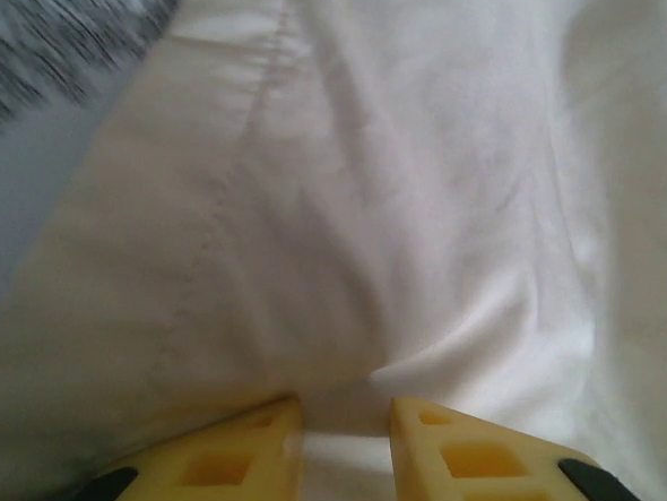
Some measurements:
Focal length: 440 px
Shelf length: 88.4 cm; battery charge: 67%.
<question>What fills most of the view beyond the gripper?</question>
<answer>A rumpled, cream-coloured cloth with a stitched edge fills most of the view.</answer>
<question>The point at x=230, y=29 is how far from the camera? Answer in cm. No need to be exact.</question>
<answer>Close to 10 cm.</answer>
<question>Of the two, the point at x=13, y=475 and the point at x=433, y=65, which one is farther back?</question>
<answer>The point at x=433, y=65 is further away.</answer>
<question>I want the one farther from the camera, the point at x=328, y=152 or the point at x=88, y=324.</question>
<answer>The more distant is the point at x=328, y=152.</answer>
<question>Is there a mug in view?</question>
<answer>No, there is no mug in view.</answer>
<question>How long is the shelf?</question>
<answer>88.4 cm</answer>
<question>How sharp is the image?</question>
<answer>Soft and somewhat blurry.</answer>
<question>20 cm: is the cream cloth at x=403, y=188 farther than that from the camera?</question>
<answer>No.</answer>
